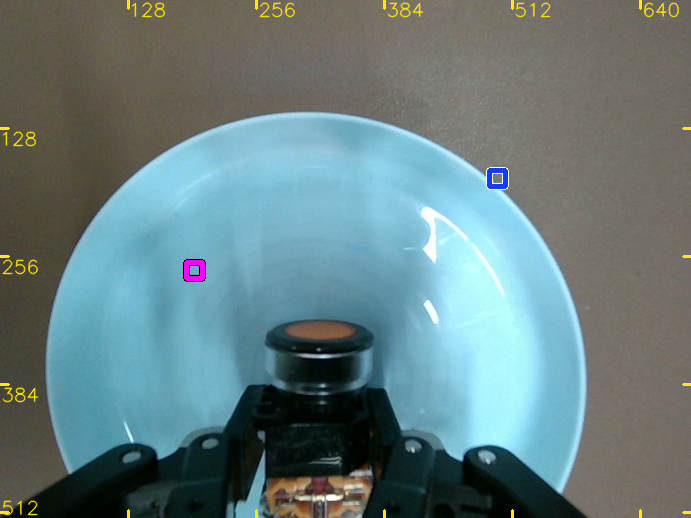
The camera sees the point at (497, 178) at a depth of 5.9 inches.
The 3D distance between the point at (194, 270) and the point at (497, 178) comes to 4.6 inches.
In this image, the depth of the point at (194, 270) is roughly 6.1 inches.
